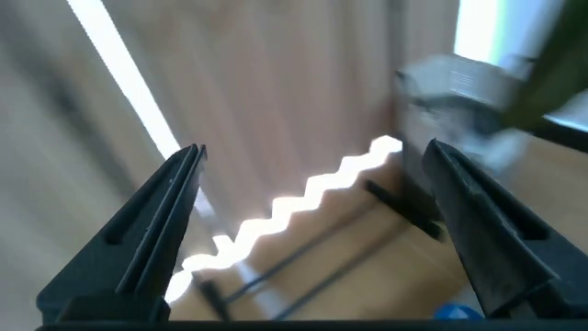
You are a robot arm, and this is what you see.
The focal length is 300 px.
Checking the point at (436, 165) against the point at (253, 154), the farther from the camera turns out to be the point at (253, 154).
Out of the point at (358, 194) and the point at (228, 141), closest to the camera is the point at (228, 141).
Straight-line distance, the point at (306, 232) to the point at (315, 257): 0.115 m.
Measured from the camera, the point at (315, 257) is 1.030 m away.
